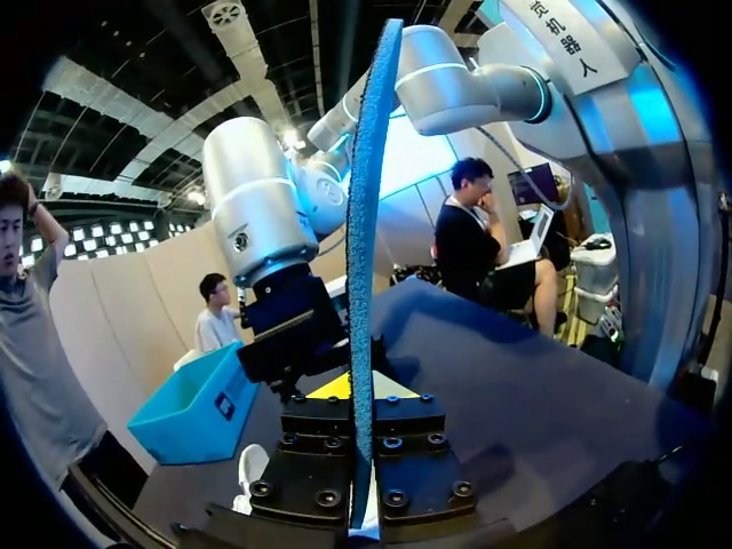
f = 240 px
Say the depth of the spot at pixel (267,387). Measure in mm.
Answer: 603
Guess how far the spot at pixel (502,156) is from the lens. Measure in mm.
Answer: 2081
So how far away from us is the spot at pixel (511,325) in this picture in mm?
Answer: 420
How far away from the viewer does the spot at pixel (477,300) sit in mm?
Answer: 1173
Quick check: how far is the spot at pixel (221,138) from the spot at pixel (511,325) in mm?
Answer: 561
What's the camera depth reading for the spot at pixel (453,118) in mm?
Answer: 258
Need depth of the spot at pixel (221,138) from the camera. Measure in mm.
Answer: 193
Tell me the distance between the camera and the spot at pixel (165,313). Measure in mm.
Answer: 1836
